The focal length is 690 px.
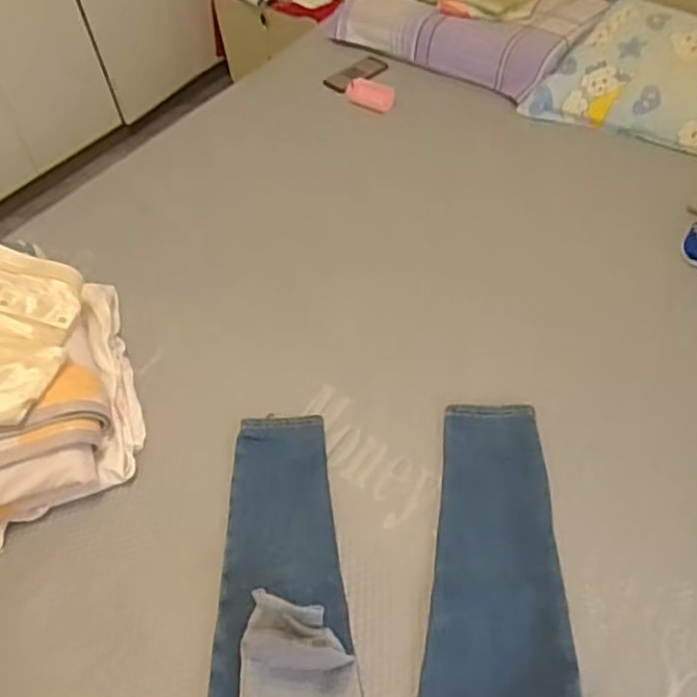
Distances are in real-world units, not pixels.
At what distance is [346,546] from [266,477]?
151 mm

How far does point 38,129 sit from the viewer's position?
2243mm

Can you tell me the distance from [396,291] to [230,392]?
377 millimetres

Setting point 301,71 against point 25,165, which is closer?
point 301,71

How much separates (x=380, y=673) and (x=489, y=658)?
0.13 m

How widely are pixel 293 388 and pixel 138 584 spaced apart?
0.37 meters

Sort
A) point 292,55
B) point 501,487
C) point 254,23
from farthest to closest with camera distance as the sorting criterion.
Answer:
point 254,23 → point 292,55 → point 501,487

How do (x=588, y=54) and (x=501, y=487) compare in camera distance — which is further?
(x=588, y=54)

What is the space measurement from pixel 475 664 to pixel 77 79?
7.199 feet

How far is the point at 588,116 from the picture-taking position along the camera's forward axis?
1.46 m

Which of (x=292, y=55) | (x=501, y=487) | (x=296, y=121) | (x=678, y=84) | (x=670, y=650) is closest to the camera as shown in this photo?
(x=670, y=650)

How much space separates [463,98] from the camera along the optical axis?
1545 millimetres

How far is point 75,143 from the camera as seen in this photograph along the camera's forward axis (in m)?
2.34

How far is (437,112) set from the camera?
1.53 metres

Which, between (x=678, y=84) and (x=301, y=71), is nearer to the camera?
(x=678, y=84)

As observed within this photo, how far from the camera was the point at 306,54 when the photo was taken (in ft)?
5.81

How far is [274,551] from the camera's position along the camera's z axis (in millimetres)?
919

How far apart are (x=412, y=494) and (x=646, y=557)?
312 mm

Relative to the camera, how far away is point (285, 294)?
129.7 cm

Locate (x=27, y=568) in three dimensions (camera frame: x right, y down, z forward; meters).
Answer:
(-0.439, 0.301, 0.950)

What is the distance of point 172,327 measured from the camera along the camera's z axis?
1239 mm

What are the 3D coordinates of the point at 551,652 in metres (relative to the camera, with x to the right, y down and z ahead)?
(0.230, 0.345, 0.788)

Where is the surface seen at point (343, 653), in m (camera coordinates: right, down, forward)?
(-0.006, 0.347, 0.791)
